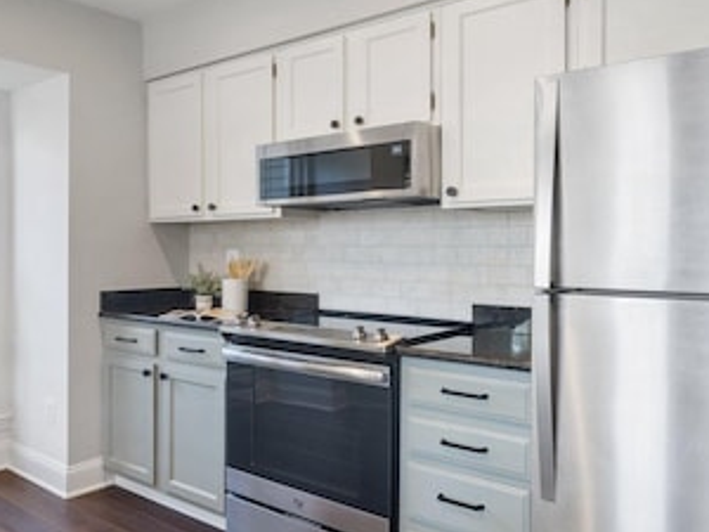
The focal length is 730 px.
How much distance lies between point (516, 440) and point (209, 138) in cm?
213

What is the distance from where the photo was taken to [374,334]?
2.92m

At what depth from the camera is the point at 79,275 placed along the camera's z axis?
360 cm

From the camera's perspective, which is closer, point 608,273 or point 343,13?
point 608,273

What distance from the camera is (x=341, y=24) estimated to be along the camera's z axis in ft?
10.2

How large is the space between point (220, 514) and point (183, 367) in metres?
0.69

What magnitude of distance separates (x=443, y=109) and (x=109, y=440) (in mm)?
2391

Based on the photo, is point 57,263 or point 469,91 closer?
point 469,91

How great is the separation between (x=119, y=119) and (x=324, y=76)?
4.24 feet

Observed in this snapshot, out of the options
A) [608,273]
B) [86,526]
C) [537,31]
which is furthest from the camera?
[86,526]

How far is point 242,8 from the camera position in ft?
11.3

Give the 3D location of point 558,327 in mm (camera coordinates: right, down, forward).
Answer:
(539, 164, 2075)

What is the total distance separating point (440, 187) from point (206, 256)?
5.78ft

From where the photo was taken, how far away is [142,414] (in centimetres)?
356

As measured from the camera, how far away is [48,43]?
3.43 m

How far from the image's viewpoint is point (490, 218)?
3159 mm

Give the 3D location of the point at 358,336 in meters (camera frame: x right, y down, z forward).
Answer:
(0.00, 0.27, 2.87)

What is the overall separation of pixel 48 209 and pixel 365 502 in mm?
2237

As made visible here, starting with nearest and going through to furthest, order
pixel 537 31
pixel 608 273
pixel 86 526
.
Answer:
pixel 608 273, pixel 537 31, pixel 86 526

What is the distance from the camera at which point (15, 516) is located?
3.26 m

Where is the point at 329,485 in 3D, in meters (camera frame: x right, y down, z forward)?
(-0.11, 0.84, 2.82)

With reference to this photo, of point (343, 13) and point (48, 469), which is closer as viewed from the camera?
point (343, 13)

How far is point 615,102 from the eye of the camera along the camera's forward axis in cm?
199
